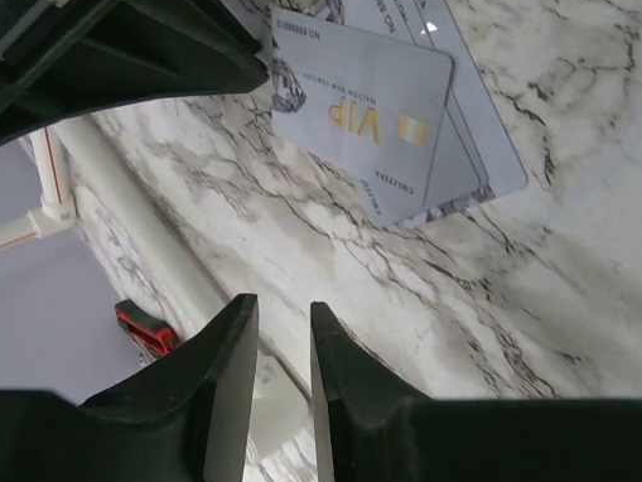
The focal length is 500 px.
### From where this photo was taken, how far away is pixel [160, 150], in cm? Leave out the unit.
33.4

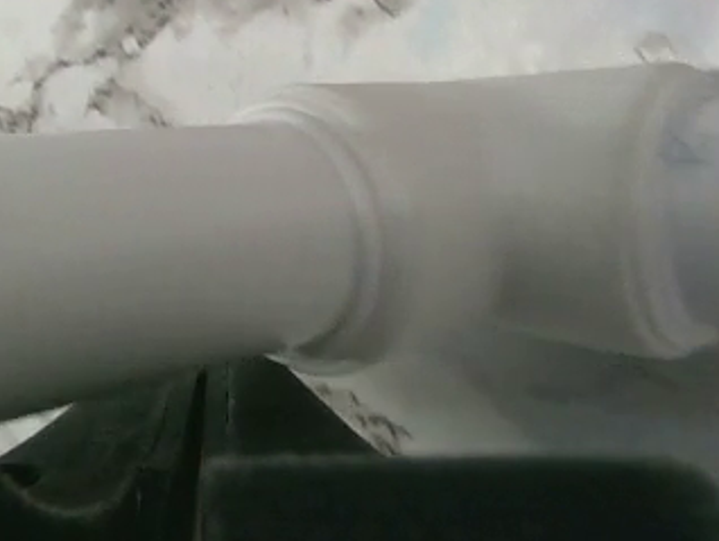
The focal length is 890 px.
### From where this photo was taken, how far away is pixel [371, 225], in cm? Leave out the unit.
10.6

